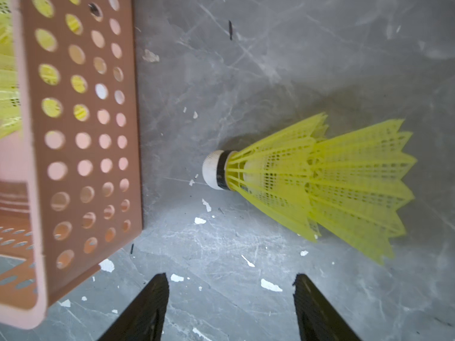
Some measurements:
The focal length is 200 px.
**Which horizontal direction does the loose shuttlecock @ (x=306, y=181) take toward the box @ (x=81, y=128) in this image, right or left?**
Left.

**For the loose shuttlecock @ (x=306, y=181) to reach the box @ (x=81, y=128), which vertical direction in the image does it need to move?**
Up.

